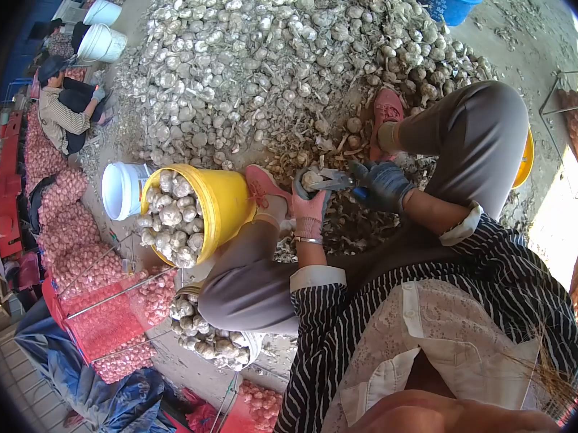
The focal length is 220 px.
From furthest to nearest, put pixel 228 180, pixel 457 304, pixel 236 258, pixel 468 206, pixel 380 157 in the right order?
1. pixel 228 180
2. pixel 380 157
3. pixel 236 258
4. pixel 468 206
5. pixel 457 304

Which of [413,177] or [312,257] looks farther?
[413,177]

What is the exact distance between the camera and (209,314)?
0.438m

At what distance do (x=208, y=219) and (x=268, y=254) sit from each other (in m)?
0.183

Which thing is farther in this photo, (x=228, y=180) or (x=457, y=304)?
(x=228, y=180)

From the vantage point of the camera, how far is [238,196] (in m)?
0.690

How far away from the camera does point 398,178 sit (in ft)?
1.300

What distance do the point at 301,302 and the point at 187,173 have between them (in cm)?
41.6

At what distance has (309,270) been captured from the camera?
425mm

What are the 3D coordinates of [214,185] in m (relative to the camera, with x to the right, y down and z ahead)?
(-0.202, -0.083, 0.575)

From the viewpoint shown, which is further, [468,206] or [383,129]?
[383,129]

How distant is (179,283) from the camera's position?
1.031 meters

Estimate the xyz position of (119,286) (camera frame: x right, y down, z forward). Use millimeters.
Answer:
(-1203, 497, 1169)

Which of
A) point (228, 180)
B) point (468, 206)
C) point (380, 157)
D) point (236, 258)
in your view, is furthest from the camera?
point (228, 180)

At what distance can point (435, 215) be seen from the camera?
0.336 meters

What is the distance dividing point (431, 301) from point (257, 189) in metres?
0.603

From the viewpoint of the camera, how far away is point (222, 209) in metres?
0.578

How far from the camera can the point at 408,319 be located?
0.736 feet

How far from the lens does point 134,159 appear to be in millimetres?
991

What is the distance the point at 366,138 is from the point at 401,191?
0.317 m

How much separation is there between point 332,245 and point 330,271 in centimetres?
33.4

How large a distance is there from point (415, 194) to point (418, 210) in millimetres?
30

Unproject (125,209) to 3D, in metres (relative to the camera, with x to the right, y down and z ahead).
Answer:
(-0.697, -0.029, 0.754)
